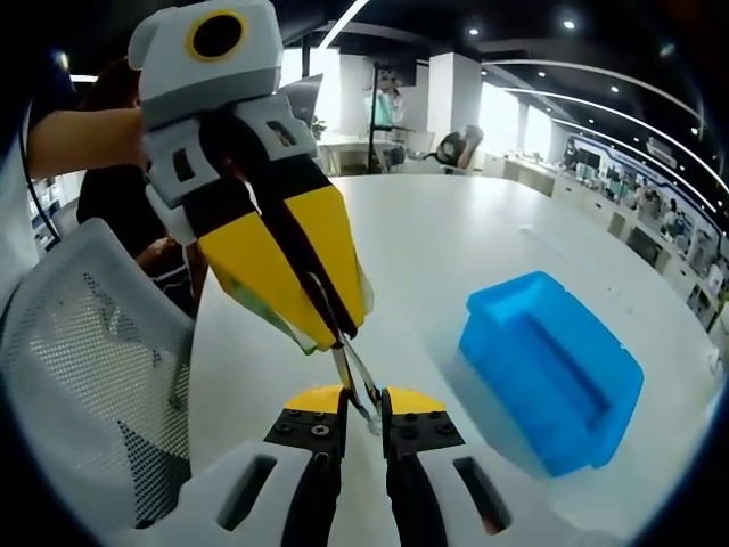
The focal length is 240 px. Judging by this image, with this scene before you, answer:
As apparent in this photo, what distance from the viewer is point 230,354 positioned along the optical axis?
0.584 feet

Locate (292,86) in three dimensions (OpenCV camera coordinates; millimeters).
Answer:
(-267, -702, 637)

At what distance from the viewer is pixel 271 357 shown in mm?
181

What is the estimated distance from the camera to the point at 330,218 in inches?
2.98

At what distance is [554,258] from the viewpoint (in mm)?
337

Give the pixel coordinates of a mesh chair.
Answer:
(91, 377)

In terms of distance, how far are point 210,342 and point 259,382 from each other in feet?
0.231

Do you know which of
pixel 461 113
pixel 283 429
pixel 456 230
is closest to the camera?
pixel 283 429

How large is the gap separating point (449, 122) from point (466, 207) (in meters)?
3.716

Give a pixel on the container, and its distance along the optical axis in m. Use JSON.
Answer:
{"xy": [559, 365], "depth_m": 0.166}

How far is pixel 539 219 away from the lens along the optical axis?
51.0 cm

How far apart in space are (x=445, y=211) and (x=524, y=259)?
0.201m

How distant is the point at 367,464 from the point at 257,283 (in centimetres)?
13.0

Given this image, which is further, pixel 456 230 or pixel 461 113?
pixel 461 113

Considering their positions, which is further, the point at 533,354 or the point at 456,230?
the point at 456,230

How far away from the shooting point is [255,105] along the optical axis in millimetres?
90

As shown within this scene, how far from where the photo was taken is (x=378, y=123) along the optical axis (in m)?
1.589

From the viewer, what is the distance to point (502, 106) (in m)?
3.145

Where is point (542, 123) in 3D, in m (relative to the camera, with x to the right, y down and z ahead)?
(3.860, -3.394, 3.338)
